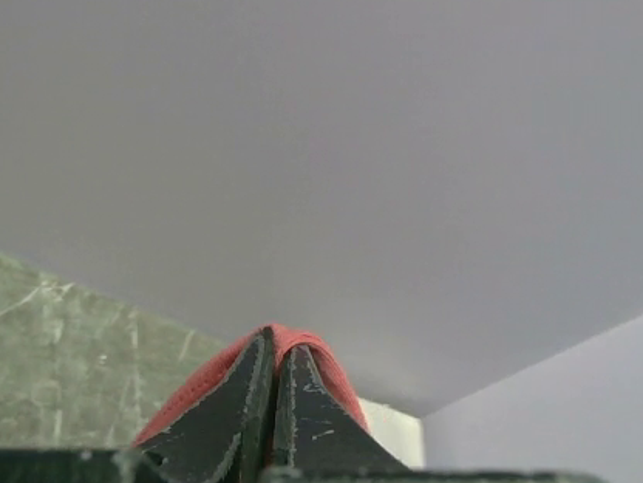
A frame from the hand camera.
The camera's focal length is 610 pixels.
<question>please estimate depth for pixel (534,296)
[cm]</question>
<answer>That's 84.8 cm.</answer>
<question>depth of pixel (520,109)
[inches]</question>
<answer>Roughly 23.6 in from the viewpoint.</answer>
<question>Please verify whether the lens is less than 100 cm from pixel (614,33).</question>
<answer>Yes.</answer>
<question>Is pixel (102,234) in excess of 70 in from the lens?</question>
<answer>No.</answer>
